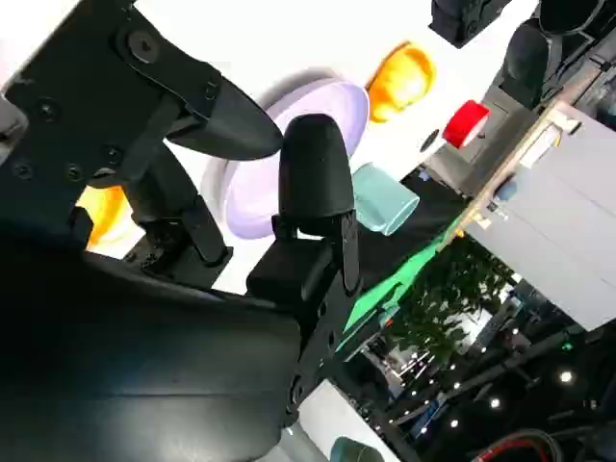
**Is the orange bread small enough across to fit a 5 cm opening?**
no

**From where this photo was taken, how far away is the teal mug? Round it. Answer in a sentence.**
The distance from the camera to the teal mug is 56 cm.

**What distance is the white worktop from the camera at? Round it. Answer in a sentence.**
From the lens, the white worktop is about 28 cm away.

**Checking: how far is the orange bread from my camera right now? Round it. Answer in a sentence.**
The camera sees the orange bread at a depth of 40 cm.

